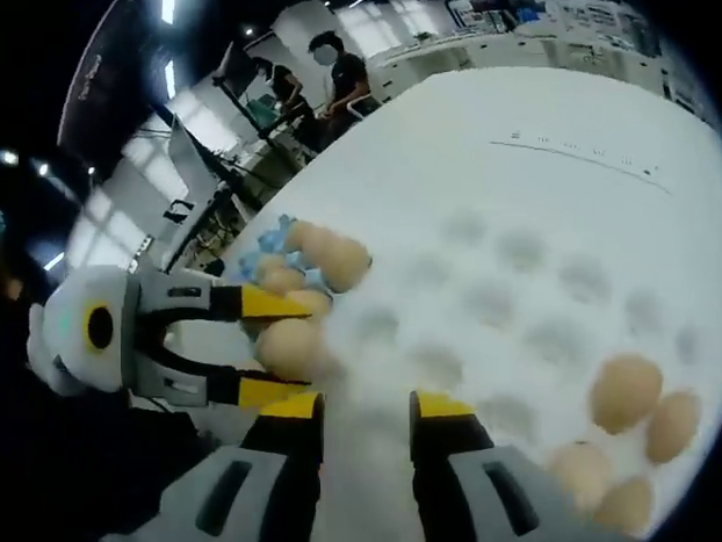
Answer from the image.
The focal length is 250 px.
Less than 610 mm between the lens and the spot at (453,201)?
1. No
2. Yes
2. Yes
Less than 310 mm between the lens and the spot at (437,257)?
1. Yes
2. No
1. Yes
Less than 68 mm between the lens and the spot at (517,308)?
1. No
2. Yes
1. No
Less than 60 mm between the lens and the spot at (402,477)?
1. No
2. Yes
1. No
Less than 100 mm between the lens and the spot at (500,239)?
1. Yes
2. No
2. No
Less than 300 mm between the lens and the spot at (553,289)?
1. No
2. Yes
2. Yes
